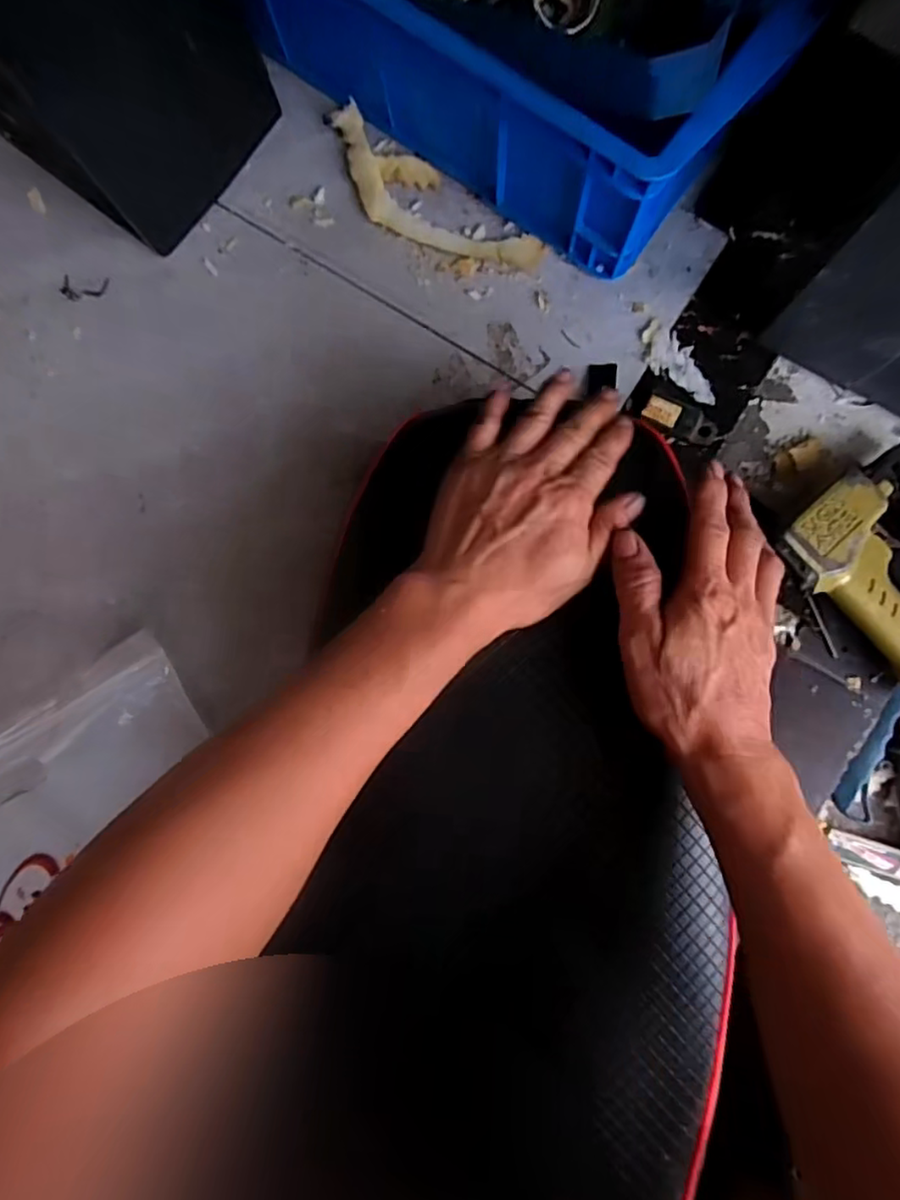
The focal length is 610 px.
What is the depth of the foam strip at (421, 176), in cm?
48.6
